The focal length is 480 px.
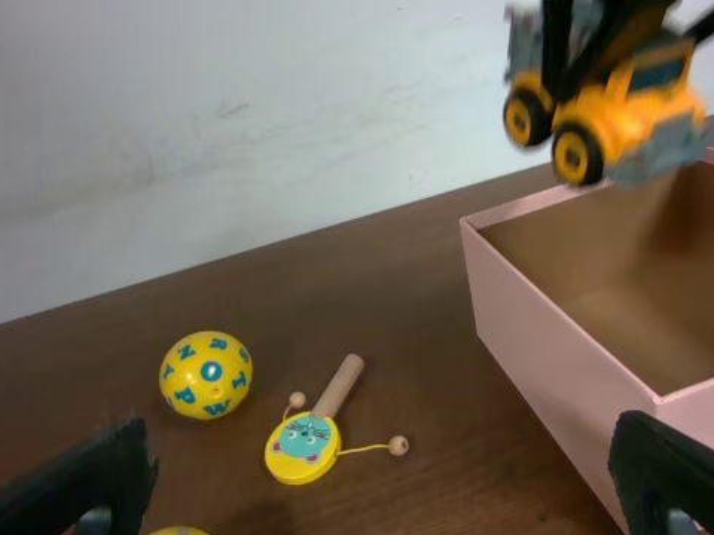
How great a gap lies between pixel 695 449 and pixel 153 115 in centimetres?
58.2

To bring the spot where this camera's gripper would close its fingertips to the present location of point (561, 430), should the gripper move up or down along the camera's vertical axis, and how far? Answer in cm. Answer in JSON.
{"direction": "down", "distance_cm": 5.7}

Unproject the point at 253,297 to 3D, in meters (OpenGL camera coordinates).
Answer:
(-0.109, -0.032, -0.520)

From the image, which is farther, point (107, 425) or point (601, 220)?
point (107, 425)

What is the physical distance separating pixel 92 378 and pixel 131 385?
56mm

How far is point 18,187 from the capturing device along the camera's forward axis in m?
0.558

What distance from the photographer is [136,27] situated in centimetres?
50.6

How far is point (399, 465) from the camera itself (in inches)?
11.46

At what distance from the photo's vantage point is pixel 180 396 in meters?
0.335

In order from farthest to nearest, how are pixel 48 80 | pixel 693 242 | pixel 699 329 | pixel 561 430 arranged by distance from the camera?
pixel 48 80 → pixel 693 242 → pixel 699 329 → pixel 561 430

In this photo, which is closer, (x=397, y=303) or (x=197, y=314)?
(x=397, y=303)

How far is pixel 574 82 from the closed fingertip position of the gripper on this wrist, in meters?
0.183

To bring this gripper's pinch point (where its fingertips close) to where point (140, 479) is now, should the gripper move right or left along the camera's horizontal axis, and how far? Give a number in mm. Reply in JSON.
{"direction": "left", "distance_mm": 46}

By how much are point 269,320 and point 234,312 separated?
5.0 cm

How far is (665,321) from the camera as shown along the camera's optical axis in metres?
0.330

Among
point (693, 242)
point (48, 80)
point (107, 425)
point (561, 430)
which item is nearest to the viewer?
point (561, 430)

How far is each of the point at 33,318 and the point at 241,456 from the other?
1.402 ft

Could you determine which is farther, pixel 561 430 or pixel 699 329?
pixel 699 329

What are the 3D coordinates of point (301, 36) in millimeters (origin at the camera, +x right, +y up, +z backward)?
(-60, 252, -530)

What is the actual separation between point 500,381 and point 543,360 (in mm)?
78

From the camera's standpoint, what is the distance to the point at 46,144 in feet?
1.780

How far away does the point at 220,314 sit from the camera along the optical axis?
506 mm

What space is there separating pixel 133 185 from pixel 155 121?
8.0 centimetres

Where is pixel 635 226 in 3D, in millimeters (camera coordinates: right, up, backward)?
(214, 31, -356)

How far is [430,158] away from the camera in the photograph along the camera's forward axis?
0.609 m

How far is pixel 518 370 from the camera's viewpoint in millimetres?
304

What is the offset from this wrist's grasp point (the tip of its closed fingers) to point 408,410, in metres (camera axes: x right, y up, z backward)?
(0.030, -0.064, -0.232)
